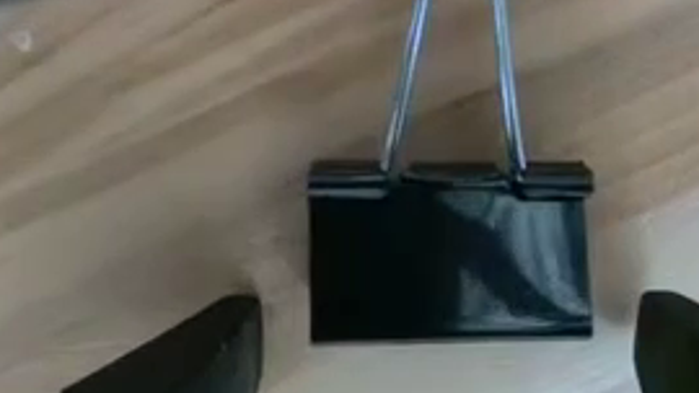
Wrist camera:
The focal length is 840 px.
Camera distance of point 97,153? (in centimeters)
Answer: 10.2 cm
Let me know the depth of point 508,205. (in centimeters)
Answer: 9.7 cm
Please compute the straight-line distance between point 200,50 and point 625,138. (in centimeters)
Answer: 5.3 cm
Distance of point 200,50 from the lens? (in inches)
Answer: 3.8 in
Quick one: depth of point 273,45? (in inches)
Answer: 3.8 in
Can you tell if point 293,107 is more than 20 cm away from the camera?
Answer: no
